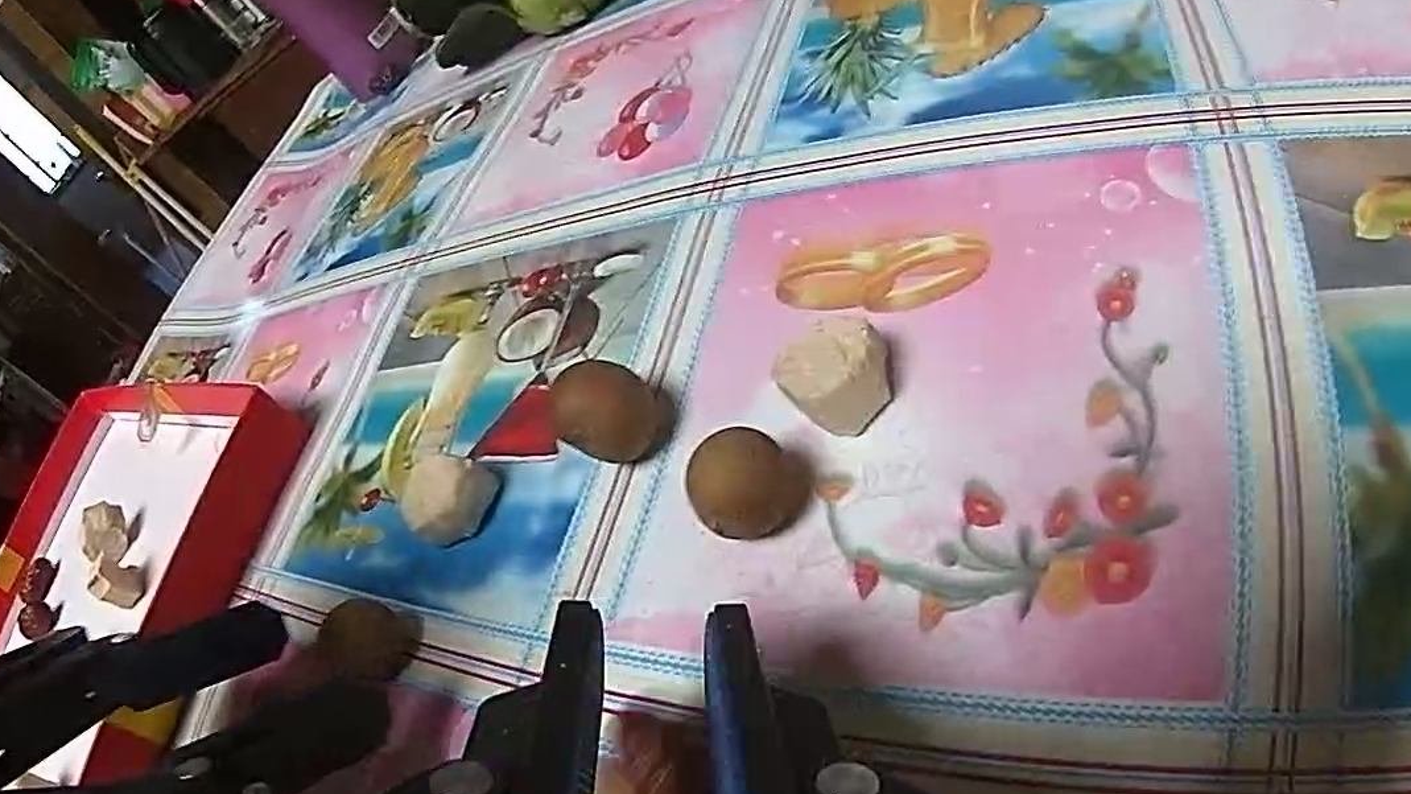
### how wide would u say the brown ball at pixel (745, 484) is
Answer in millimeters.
About 22 mm.

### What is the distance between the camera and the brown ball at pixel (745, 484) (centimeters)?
About 14.7 cm.

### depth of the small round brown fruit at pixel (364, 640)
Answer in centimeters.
About 18.4 cm.

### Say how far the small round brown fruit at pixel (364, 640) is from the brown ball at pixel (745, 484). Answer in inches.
About 4.1 in.

